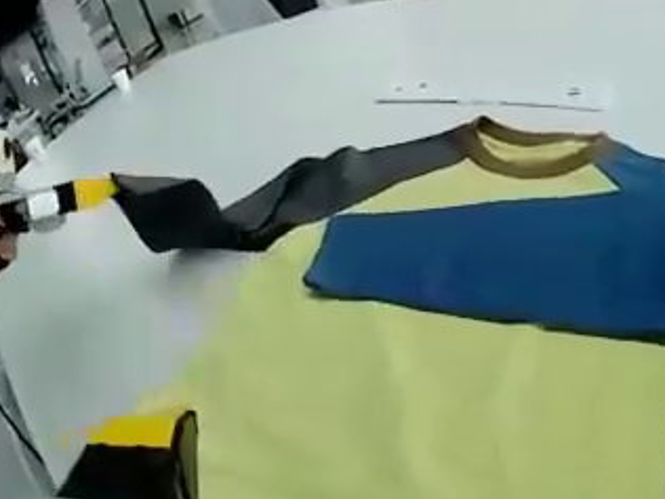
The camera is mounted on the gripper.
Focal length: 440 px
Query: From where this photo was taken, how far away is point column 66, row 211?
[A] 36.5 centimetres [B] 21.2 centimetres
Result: [A]
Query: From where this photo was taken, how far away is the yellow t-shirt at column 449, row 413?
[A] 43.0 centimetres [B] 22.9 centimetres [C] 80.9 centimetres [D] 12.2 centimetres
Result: [B]
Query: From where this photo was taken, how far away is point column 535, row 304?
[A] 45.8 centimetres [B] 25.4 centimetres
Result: [B]
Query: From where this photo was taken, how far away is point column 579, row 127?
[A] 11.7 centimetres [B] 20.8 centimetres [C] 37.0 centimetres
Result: [C]
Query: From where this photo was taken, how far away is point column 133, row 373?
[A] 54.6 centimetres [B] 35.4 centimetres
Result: [B]
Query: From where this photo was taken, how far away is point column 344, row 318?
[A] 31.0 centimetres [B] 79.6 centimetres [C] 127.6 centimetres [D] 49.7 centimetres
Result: [A]
